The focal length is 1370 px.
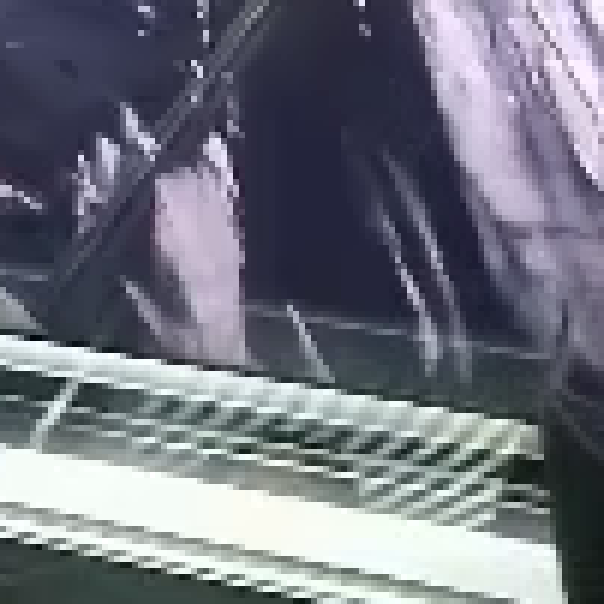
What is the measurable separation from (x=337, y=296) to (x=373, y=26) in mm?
86

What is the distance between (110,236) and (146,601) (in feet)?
0.486

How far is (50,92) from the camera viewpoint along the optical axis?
1.262 ft

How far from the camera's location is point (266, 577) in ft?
1.536

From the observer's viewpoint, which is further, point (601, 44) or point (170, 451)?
point (170, 451)

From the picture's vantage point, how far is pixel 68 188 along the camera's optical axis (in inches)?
15.82

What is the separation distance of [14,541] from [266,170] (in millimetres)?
184

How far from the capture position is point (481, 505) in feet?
1.422

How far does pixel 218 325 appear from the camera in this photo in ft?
1.374

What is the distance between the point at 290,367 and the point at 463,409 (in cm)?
5.3

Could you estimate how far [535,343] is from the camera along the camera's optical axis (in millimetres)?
399

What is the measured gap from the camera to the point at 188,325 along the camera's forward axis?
0.421 metres

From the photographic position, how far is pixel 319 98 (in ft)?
1.211

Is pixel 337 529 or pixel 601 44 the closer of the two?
pixel 601 44

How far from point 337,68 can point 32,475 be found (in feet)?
0.627

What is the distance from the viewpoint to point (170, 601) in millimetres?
485

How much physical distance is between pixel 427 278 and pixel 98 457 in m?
0.135

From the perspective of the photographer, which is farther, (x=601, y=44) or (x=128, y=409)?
(x=128, y=409)

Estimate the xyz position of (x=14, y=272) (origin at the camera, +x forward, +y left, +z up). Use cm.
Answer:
(42.3, 9.0, 0.9)

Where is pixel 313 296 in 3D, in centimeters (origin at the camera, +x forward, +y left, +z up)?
(40.5, -0.3, 0.2)

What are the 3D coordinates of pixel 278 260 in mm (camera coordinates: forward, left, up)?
(401, 7, 12)
